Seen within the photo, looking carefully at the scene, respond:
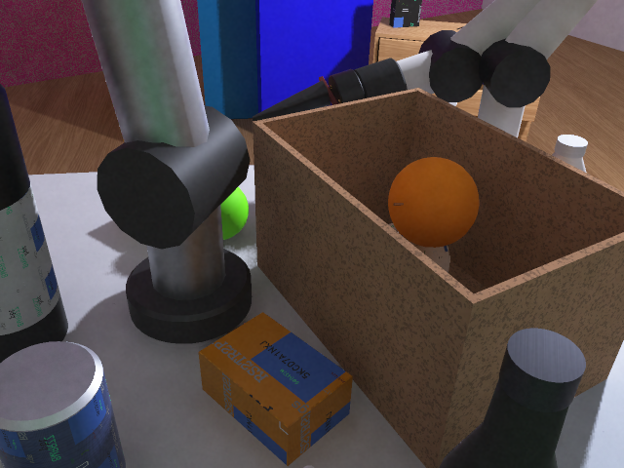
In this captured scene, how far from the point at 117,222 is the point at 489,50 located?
47.4 centimetres

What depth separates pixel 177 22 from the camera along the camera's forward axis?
1.482ft

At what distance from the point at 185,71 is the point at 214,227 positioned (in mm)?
141

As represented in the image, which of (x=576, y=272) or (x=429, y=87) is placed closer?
(x=576, y=272)

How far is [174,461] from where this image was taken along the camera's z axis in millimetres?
459

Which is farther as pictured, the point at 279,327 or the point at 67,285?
the point at 67,285

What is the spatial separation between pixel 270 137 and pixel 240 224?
163 millimetres

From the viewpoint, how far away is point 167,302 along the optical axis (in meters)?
0.558

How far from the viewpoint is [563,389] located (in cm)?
23.1

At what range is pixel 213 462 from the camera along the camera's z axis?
0.460 meters

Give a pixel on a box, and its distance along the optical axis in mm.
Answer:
(276,386), 463 mm

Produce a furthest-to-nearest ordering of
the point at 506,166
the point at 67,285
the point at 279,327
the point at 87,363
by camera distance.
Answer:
1. the point at 67,285
2. the point at 506,166
3. the point at 279,327
4. the point at 87,363

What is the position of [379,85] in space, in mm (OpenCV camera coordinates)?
(82, -179, 728)

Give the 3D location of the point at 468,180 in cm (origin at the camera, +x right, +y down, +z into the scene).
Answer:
(13.8, -4.7, 53.3)

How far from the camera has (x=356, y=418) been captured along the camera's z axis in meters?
0.497

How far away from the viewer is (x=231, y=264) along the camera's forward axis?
0.609 m

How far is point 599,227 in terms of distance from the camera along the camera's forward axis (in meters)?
0.497

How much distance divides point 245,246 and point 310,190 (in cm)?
21.3
